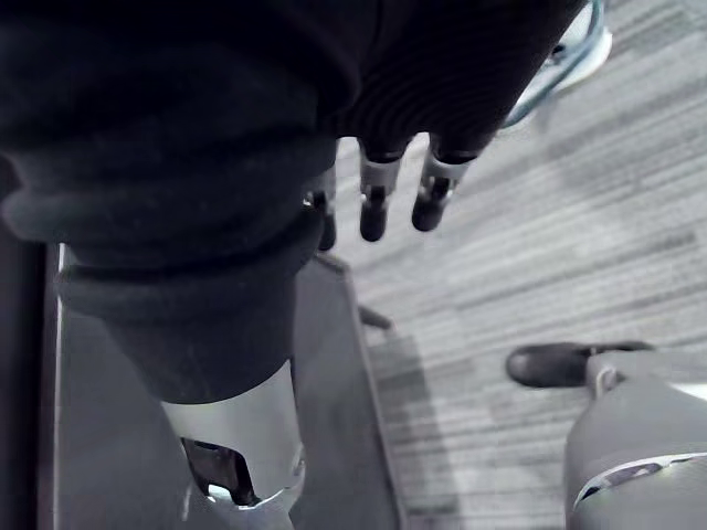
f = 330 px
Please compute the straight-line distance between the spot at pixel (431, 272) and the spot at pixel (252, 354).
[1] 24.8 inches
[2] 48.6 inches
1

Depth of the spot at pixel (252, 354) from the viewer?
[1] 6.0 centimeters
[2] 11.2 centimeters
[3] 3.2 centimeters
1

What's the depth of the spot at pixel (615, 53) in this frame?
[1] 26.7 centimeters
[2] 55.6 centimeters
2

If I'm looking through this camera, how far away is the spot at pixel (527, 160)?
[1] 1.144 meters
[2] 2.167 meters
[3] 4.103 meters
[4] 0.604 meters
4

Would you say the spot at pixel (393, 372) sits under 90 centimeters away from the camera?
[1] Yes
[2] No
1

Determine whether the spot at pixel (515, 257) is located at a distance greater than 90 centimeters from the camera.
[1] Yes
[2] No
2

